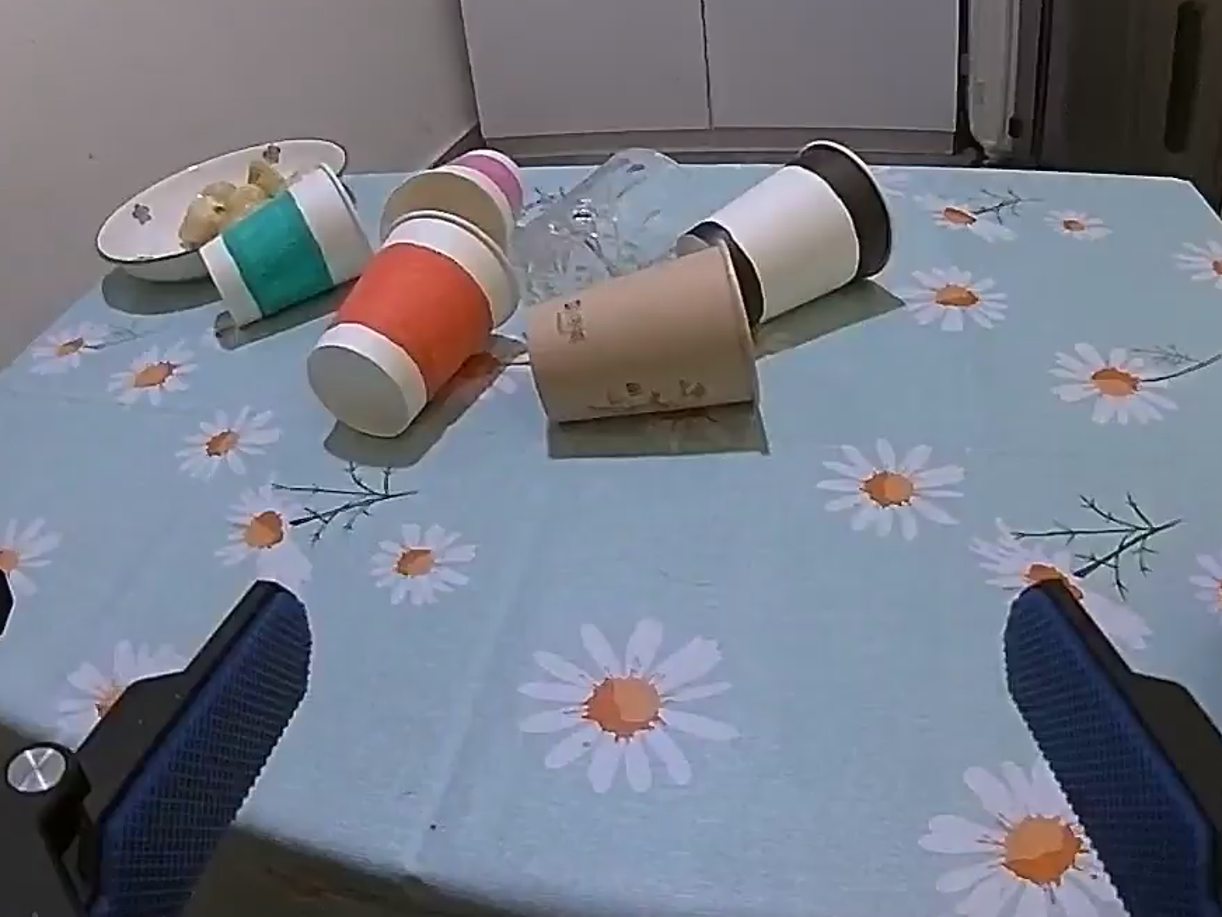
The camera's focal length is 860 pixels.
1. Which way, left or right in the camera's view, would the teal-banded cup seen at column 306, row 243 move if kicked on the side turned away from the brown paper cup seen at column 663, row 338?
right
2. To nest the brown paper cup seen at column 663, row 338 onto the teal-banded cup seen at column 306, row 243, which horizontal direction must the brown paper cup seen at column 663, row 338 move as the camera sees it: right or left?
left
